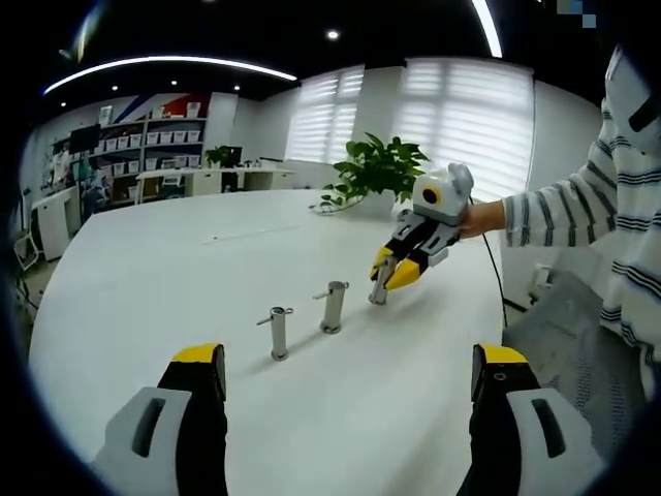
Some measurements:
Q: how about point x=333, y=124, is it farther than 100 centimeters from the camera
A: yes
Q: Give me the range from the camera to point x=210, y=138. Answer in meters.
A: about 3.840 meters
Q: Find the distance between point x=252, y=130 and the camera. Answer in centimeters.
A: about 463.6 centimeters
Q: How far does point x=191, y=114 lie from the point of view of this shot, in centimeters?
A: about 317.4 centimeters
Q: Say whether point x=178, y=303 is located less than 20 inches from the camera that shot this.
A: yes
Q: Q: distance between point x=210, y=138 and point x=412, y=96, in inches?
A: about 170.6 inches
